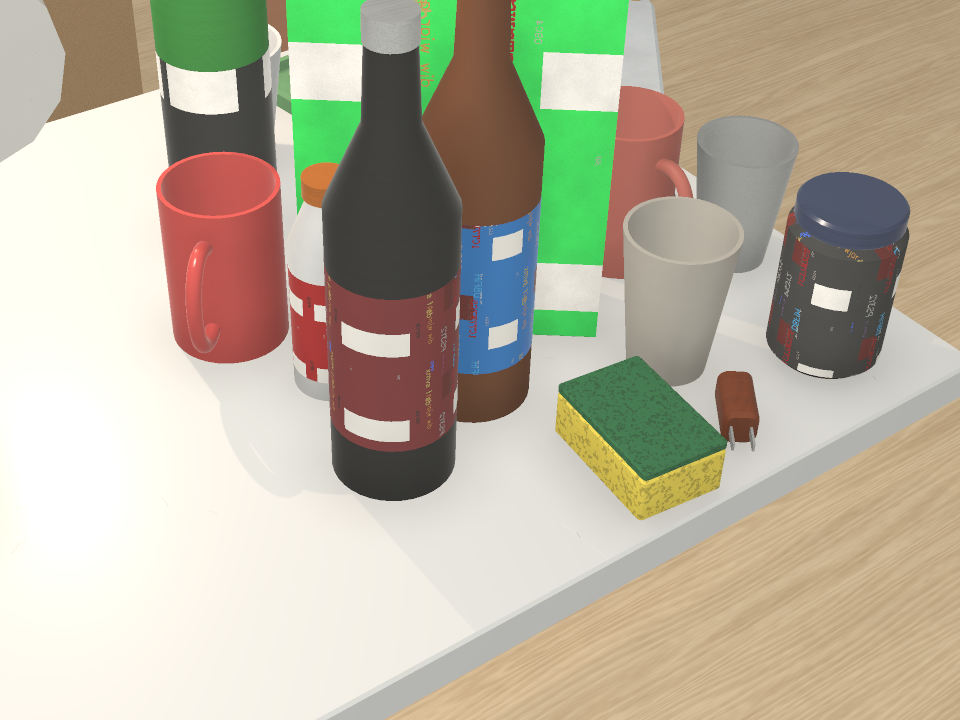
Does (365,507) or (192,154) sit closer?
(365,507)

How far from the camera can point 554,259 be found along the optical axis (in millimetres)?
1009

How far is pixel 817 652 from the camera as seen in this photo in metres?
2.00

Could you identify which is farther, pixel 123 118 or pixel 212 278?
pixel 123 118

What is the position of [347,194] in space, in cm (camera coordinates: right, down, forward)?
(-6.9, -8.6, 80.5)

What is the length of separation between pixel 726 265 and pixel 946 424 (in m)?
1.53

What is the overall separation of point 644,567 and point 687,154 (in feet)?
6.97

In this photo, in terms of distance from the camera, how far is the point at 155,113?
4.141 ft

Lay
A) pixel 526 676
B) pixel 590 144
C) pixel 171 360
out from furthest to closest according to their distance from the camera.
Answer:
1. pixel 526 676
2. pixel 171 360
3. pixel 590 144

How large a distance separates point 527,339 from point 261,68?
0.868 ft

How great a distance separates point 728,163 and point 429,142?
0.31m

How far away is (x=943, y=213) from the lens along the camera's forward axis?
9.252 ft

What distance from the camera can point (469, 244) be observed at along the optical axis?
35.07 inches

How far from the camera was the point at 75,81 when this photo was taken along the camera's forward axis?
256.9 centimetres

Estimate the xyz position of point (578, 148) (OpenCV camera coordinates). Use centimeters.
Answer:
(6.1, -13.1, 95.5)

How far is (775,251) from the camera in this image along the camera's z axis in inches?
44.70

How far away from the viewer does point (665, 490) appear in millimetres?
906

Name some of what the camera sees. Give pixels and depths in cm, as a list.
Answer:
- cup [677, 290]: 95.1 cm
- jar [838, 274]: 96.3 cm
